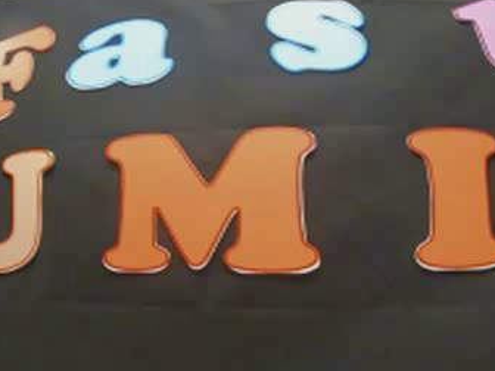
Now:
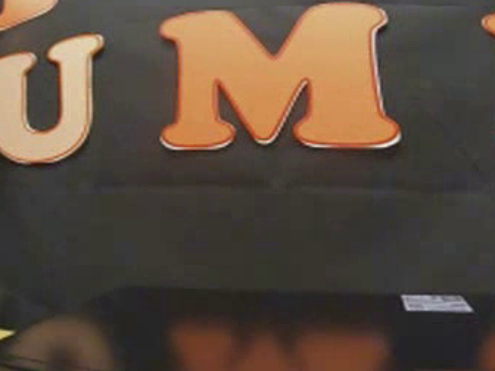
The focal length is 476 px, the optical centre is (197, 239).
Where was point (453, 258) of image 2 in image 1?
[364, 369]
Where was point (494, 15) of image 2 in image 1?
[419, 131]
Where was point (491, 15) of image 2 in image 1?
[416, 132]
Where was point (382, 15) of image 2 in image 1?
[311, 140]
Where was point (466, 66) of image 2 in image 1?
[388, 186]
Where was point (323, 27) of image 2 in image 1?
[255, 154]
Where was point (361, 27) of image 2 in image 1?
[291, 153]
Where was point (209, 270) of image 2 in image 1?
out of view
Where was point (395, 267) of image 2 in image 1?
out of view
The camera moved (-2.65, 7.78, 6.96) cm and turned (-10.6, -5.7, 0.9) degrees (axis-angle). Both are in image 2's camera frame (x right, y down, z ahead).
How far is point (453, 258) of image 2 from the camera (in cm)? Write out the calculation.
In image 1: (364, 369)
Lens distortion: too large to triangulate
Depth by eye ≈ 66.3 cm
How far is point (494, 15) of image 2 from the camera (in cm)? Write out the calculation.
In image 1: (419, 131)
Lens distortion: too large to triangulate
Depth by eye ≈ 55.7 cm
